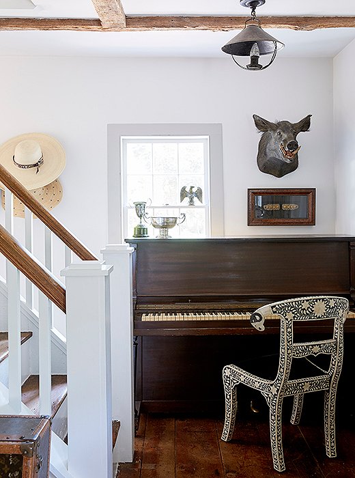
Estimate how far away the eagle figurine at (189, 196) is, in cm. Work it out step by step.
Edge pixels: (179, 195), (202, 195)
Physical size ≈ 19.1 cm
Size in pixels = 202 - 179 = 23 px
Focal length ≈ 480 px
Depth = focal length * physical size / size in pixels = 480 * 19.1 / 23 = 398.6 cm
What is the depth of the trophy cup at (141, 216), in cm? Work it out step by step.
Edge pixels: (140, 201), (140, 238)
Physical size ≈ 26.7 cm
Size in pixels = 238 - 201 = 37 px
Depth = focal length * physical size / size in pixels = 480 * 26.7 / 37 = 346.4 cm
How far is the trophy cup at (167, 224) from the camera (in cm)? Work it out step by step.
Edge pixels: (149, 222), (185, 219)
Physical size ≈ 25.5 cm
Size in pixels = sqrt((185 - 149)^2 + (222 - 219)^2) = 36 px
Depth = focal length * physical size / size in pixels = 480 * 25.5 / 36 = 340.0 cm
